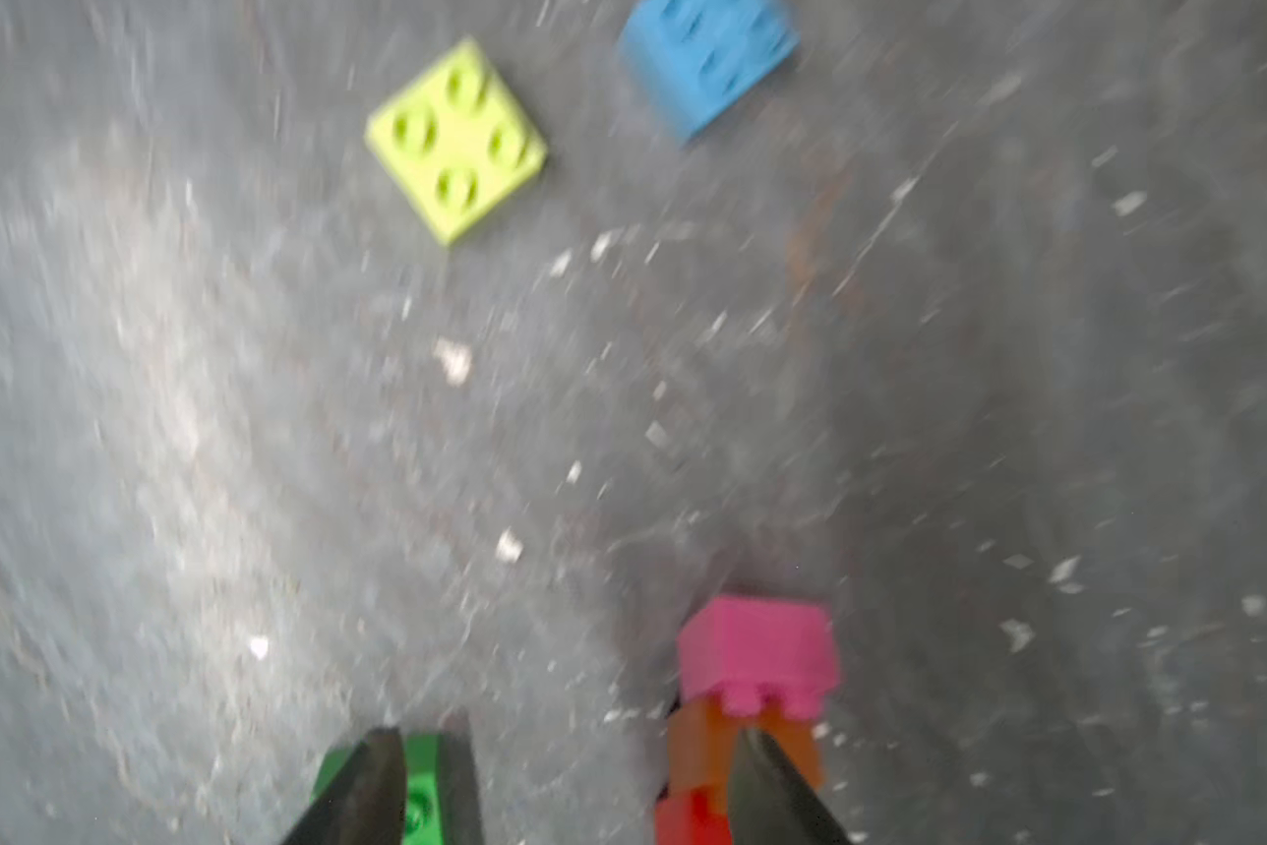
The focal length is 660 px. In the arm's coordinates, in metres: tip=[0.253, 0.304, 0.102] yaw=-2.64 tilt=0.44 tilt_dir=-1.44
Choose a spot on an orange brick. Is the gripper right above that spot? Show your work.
Orange brick: pixel (700, 735)
Where the gripper would land: (525, 551)
Offset right in the picture ≈ 0.042 m
Offset up in the picture ≈ -0.038 m
Picture right, in the arm's axes = (cos(yaw), sin(yaw)) = (cos(-2.64), sin(-2.64)) = (-0.877, -0.481)
Picture up, in the arm's axes = (-sin(yaw), cos(yaw)) = (0.481, -0.877)
Move = offset right · picture right + offset up · picture up = 0.042 · (-0.877, -0.481) + (-0.038) · (0.481, -0.877) = (-0.055, 0.013) m
Goal = tip + move = (0.253, 0.304) + (-0.055, 0.013) = (0.198, 0.317) m
Distance to move = √((-0.055)² + 0.013²) = 0.057 m
Lined up (within 0.02 m)? 0.057 ≥ 0.02, so no
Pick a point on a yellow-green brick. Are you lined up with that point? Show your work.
Yellow-green brick: pixel (457, 145)
Where the gripper would land: (525, 551)
Offset right in the picture ≈ -0.019 m
Offset up in the picture ≈ 0.101 m
Picture right, in the arm's axes = (cos(yaw), sin(yaw)) = (cos(-2.64), sin(-2.64)) = (-0.877, -0.481)
Picture up, in the arm's axes = (-sin(yaw), cos(yaw)) = (0.481, -0.877)
Move = offset right · picture right + offset up · picture up = -0.019 · (-0.877, -0.481) + 0.101 · (0.481, -0.877) = (0.065, -0.079) m
Goal = tip + move = (0.253, 0.304) + (0.065, -0.079) = (0.318, 0.225) m
Distance to move = √(0.065² + (-0.079)²) = 0.102 m
Lined up (within 0.02 m)? 0.102 ≥ 0.02, so no
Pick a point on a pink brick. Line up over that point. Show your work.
Pink brick: pixel (753, 644)
Where the gripper would land: (525, 551)
Offset right in the picture ≈ 0.055 m
Offset up in the picture ≈ -0.016 m
Picture right, in the arm's axes = (cos(yaw), sin(yaw)) = (cos(-2.64), sin(-2.64)) = (-0.877, -0.481)
Picture up, in the arm's axes = (-sin(yaw), cos(yaw)) = (0.481, -0.877)
Move = offset right · picture right + offset up · picture up = 0.055 · (-0.877, -0.481) + (-0.016) · (0.481, -0.877) = (-0.056, -0.012) m
Goal = tip + move = (0.253, 0.304) + (-0.056, -0.012) = (0.197, 0.292) m
Distance to move = √((-0.056)² + (-0.012)²) = 0.057 m
Already lined up (within 0.02 m)? 0.057 ≥ 0.02, so no
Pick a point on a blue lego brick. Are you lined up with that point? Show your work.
Blue lego brick: pixel (706, 38)
Where the gripper would land: (525, 551)
Offset right in the picture ≈ 0.044 m
Offset up in the picture ≈ 0.128 m
Picture right, in the arm's axes = (cos(yaw), sin(yaw)) = (cos(-2.64), sin(-2.64)) = (-0.877, -0.481)
Picture up, in the arm's axes = (-sin(yaw), cos(yaw)) = (0.481, -0.877)
Move = offset right · picture right + offset up · picture up = 0.044 · (-0.877, -0.481) + 0.128 · (0.481, -0.877) = (0.023, -0.133) m
Goal = tip + move = (0.253, 0.304) + (0.023, -0.133) = (0.276, 0.171) m
Distance to move = √(0.023² + (-0.133)²) = 0.135 m
Lined up (within 0.02 m)? 0.135 ≥ 0.02, so no
